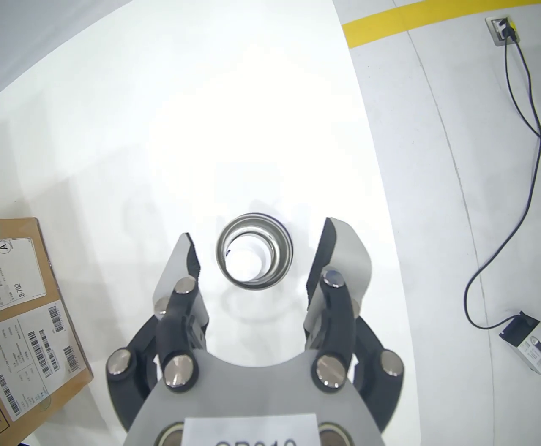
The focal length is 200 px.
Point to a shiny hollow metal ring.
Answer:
[276,259]

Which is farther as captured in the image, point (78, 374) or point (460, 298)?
point (460, 298)

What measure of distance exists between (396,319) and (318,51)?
26.0 cm

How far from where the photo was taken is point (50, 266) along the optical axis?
0.24 metres

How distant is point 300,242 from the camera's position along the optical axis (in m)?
0.20

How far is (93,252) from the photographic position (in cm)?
22.9

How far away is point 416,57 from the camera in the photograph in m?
0.75

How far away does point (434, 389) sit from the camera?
2.605 feet

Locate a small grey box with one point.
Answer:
(524,340)

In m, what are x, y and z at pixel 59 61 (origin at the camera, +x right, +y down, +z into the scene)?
(-0.257, -0.195, 0.219)

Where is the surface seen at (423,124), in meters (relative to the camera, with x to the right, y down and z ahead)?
(0.598, -0.367, 0.758)

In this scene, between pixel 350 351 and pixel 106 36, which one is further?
pixel 106 36

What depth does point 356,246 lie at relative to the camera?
0.09m

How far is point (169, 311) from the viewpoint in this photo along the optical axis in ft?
0.24

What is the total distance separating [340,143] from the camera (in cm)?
18.4

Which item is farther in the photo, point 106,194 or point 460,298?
point 460,298

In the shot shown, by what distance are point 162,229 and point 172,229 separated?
11 millimetres

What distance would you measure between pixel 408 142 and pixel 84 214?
976mm

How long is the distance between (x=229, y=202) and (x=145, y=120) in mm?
126
